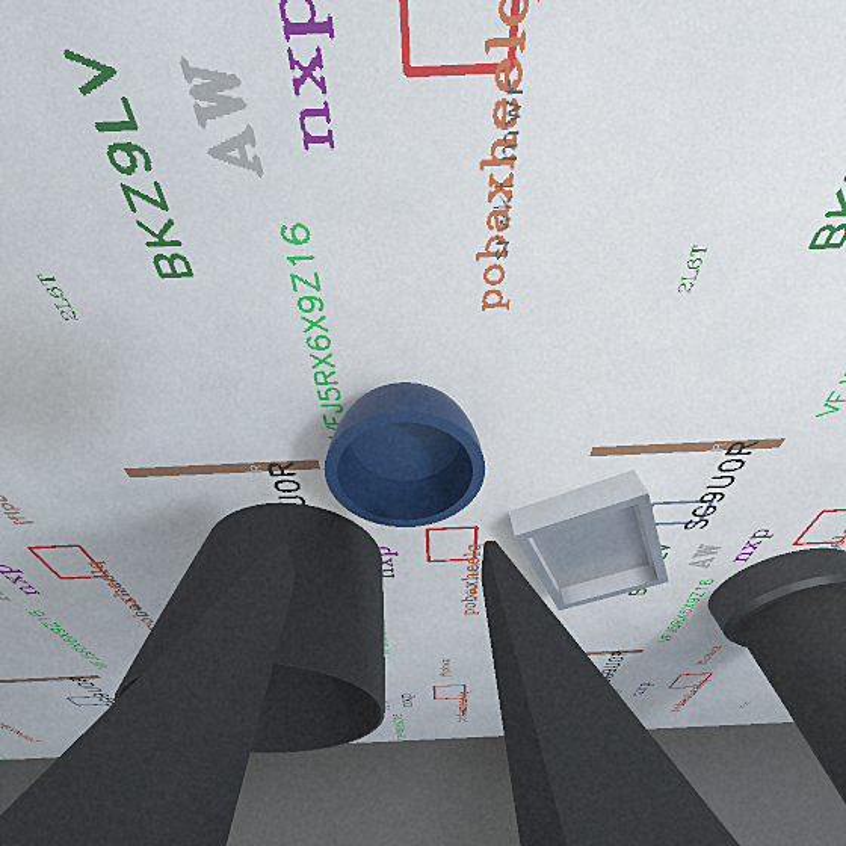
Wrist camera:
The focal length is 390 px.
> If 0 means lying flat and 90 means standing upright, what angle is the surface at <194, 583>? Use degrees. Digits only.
85
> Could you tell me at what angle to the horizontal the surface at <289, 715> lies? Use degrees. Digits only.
87
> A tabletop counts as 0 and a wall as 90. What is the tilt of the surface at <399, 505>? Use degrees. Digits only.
86
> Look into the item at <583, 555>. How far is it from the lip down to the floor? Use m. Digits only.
0.01
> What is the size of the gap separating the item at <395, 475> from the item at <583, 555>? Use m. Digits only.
0.04
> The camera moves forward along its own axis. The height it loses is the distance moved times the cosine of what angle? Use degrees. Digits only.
37
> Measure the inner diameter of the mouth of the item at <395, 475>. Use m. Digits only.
0.05
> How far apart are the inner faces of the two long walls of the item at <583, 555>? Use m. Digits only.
0.05
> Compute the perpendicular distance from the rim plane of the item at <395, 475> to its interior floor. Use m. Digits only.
0.02
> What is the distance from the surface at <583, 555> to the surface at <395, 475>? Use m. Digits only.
0.12
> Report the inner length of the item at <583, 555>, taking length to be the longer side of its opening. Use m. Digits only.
0.07
